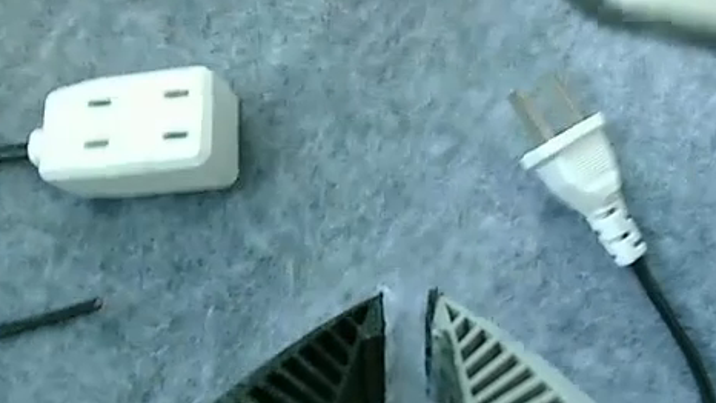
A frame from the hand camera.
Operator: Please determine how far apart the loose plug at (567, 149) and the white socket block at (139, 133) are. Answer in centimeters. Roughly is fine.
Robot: 11cm
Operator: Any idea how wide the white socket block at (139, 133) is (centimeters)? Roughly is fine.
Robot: 3cm
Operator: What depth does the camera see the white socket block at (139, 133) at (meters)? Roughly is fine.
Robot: 0.18m
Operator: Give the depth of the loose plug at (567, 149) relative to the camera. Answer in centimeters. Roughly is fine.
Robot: 17cm
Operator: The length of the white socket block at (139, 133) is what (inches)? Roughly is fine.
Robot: 2in
